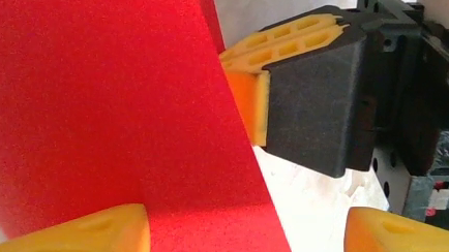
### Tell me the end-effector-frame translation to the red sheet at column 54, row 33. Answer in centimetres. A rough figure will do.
Move the gripper 4 centimetres to the left, 4 centimetres up and 1 centimetre forward.

